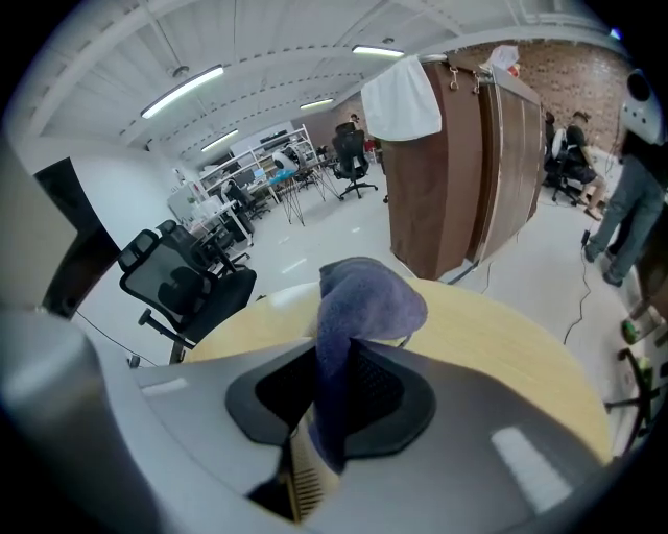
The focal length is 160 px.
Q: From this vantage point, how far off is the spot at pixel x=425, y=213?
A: About 547 mm.
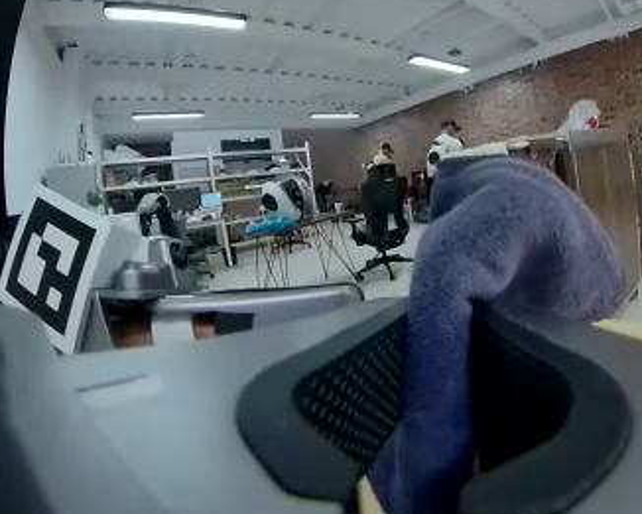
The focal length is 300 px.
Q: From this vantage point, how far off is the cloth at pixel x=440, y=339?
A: About 90 mm.
